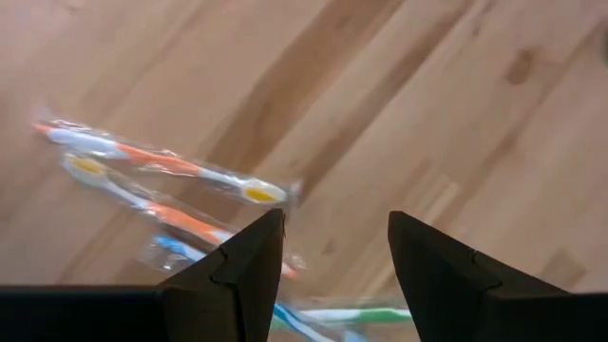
Operator: At what distance from the camera does the spot at pixel (267, 27) appear? Use millimetres.
Robot: 235 millimetres
Operator: 100 millimetres — is the spot at pixel (198, 213) closer than that to the camera?
Robot: Nope
Operator: In this image, is the spot at pixel (392, 92) over 98 millimetres away from the camera?
Robot: Yep
Operator: the camera and the spot at pixel (513, 166) less than 190 millimetres apart?
Robot: Nope
Operator: What depth would a depth sensor at the camera report for the spot at pixel (195, 247)? Use millimetres.
Robot: 227 millimetres
